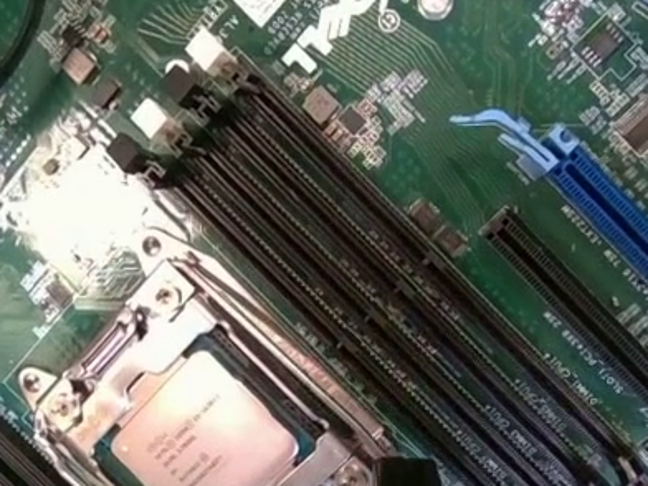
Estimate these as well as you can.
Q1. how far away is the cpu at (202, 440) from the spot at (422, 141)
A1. 10 centimetres

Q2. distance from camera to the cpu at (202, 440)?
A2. 17 centimetres

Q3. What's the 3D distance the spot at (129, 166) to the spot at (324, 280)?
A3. 5 centimetres

